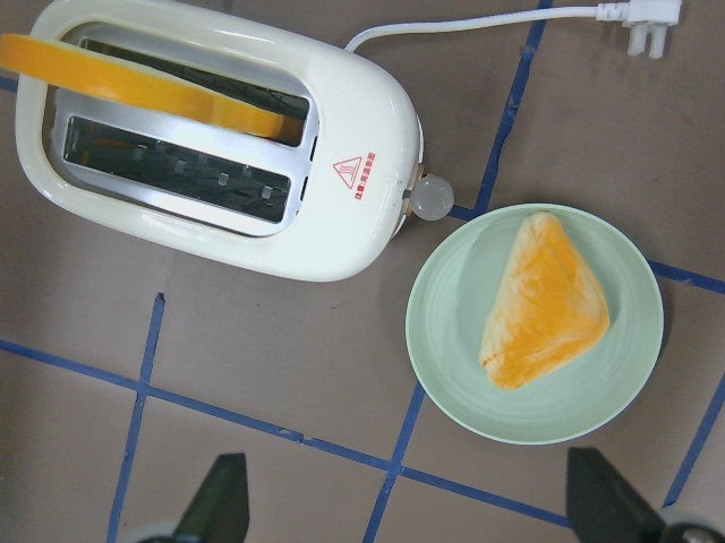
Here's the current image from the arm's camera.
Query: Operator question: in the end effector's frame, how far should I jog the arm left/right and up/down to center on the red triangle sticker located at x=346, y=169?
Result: left by 22 millimetres and up by 102 millimetres
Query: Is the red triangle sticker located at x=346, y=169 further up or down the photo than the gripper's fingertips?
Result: up
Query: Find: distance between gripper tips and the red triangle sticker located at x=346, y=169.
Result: 163 millimetres
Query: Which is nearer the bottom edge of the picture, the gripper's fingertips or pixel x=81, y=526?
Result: pixel x=81, y=526
